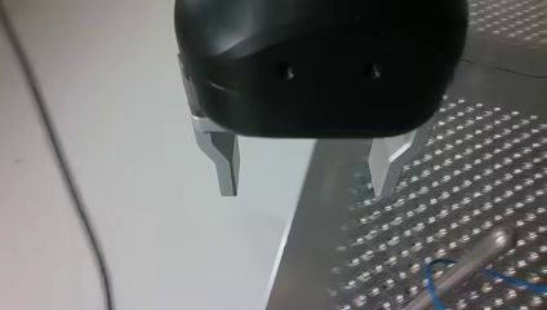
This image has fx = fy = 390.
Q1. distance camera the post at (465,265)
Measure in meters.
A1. 0.22 m.

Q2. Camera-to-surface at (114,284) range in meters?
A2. 0.33 m.

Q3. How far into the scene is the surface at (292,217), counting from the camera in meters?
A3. 0.37 m.

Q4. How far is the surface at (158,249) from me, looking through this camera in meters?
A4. 0.35 m.

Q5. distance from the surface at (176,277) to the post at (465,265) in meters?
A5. 0.23 m.

